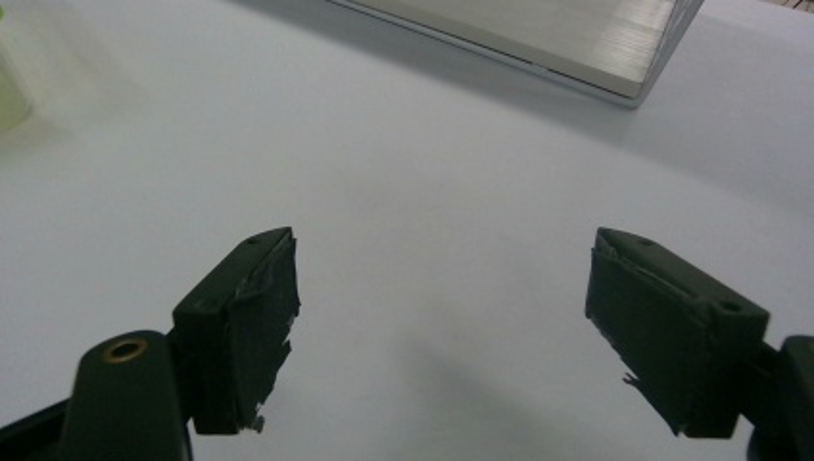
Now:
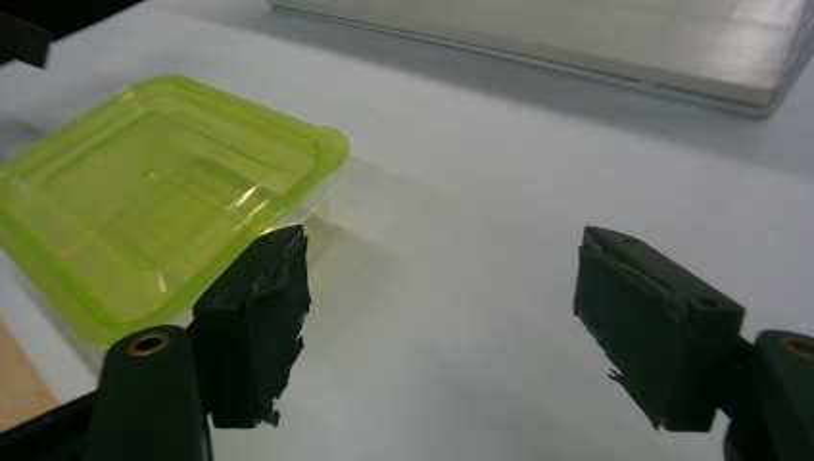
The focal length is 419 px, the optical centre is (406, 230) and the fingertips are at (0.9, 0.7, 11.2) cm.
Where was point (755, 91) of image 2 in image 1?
[627, 83]
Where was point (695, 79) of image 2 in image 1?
[581, 67]
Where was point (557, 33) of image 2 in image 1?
[459, 8]
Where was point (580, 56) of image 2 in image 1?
[479, 33]
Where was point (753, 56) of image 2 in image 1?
[628, 52]
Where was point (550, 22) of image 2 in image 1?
out of view
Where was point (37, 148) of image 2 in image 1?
out of view
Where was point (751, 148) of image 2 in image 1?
[624, 137]
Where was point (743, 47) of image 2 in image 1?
[621, 42]
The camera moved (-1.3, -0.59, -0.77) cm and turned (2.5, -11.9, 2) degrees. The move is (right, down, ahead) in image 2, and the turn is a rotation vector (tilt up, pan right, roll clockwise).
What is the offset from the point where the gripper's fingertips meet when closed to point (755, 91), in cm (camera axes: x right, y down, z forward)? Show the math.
In image 1: (627, 83)
Lens distortion: small
Corrected for the turn = (627, 83) rotated by (-2.5, 11.9, -2) degrees = (743, 73)
Disparity in y = 73 - 91 = -18 px
Pixels from centre = 73 - 230 = -157 px
Depth = (focal length · move down - pixels from centre · move ahead) / disparity = (419 · (-0.59) - (-157) · (-0.77)) / (-18) = (-247.21 - 120.89) / (-18) = -368.1 / (-18) = 20.5 cm
Right of the camera ≈ 17.3 cm
Down from the camera ≈ -6.8 cm
Offset = (right, down, depth) - fingertips = (17.3, -6.8, 20.5) - (0.9, 0.7, 11.2) = (16.4, -7.5, 9.3) cm
Between the fingers? no
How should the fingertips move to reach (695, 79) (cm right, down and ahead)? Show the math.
In image 1: (581, 67)
Lens distortion: small
Corrected for the turn = (581, 67) rotated by (-2.5, 11.9, -2) degrees = (684, 62)
Disparity in y = 62 - 79 = -17 px
Pixels from centre = 62 - 230 = -168 px
Depth = (focal length · move down - pixels from centre · move ahead) / disparity = (419 · (-0.59) - (-168) · (-0.77)) / (-17) = (-247.21 - 129.36) / (-17) = -376.57 / (-17) = 22.2 cm
Right of the camera ≈ 15.6 cm
Down from the camera ≈ -8.0 cm
Offset = (right, down, depth) - fingertips = (15.6, -8.0, 22.2) - (0.9, 0.7, 11.2) = (14.7, -8.7, 11.0) cm
Between the fingers? no
